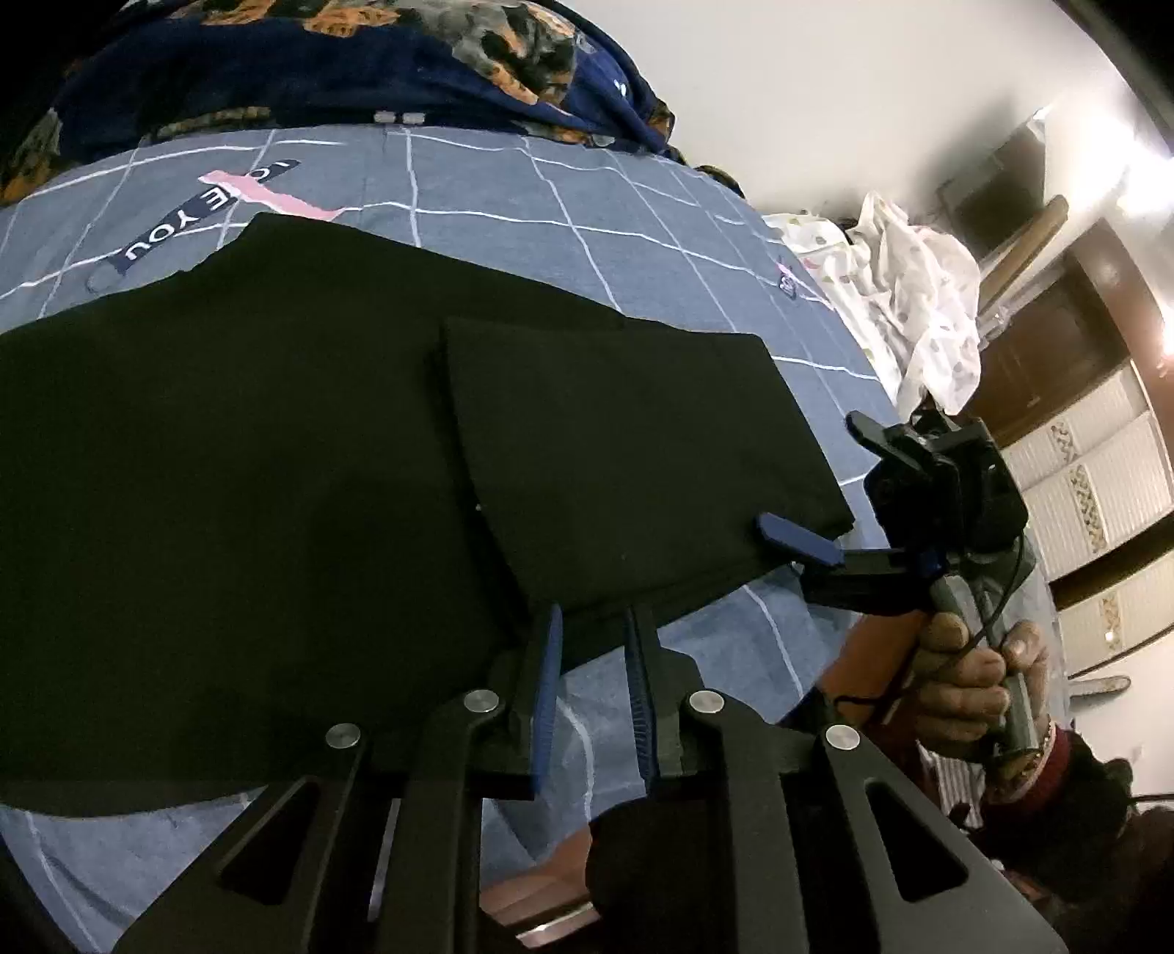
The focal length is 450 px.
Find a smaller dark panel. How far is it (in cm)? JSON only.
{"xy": [624, 456], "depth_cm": 20.7}
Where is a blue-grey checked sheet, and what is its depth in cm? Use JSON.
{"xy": [513, 191], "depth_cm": 28.8}
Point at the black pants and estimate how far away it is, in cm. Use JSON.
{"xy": [293, 470], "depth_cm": 12.7}
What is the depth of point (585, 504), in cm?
18.5
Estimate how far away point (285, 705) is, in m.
0.102
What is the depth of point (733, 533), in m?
0.223
